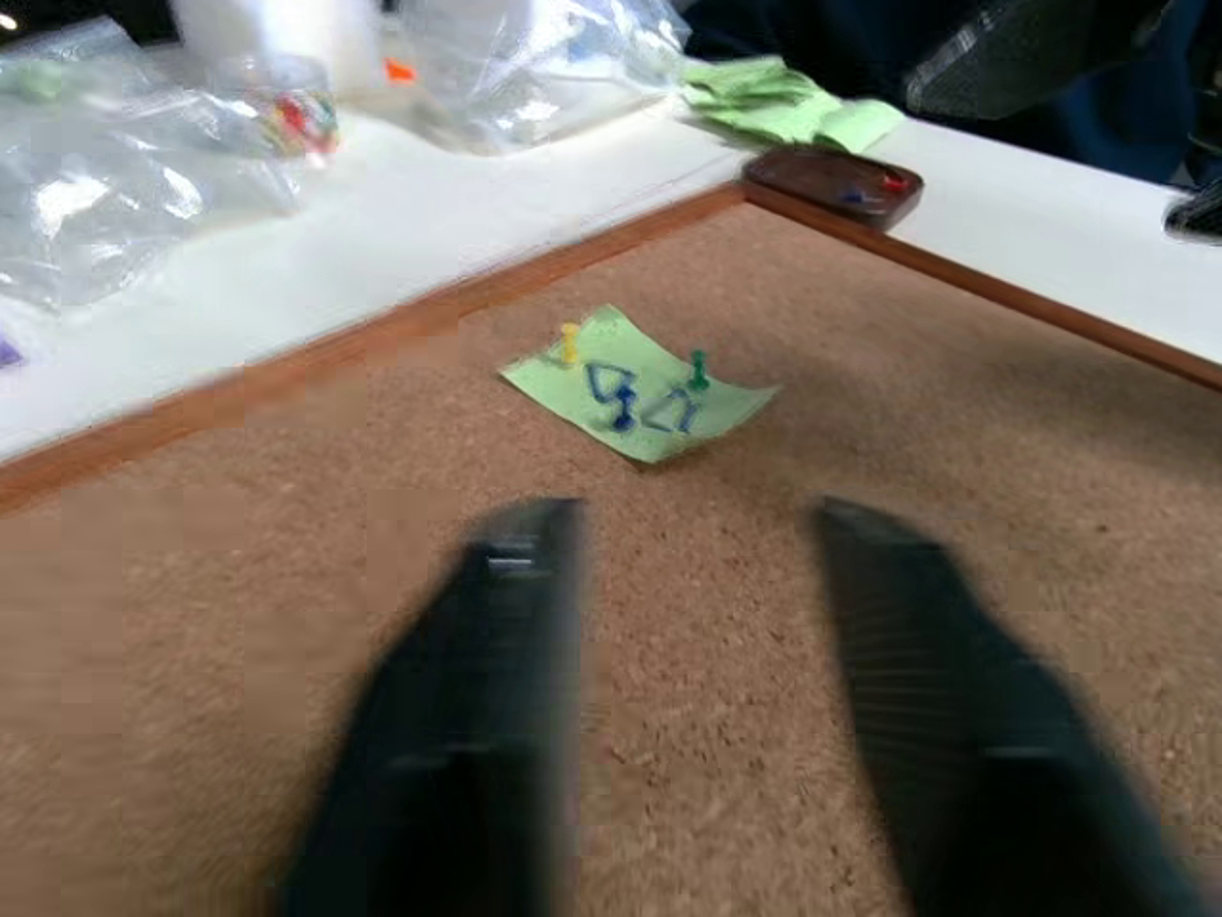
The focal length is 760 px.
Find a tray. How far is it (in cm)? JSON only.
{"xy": [835, 186], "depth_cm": 40.1}
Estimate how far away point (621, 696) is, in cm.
16.1
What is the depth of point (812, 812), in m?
0.144
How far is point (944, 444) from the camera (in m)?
0.237
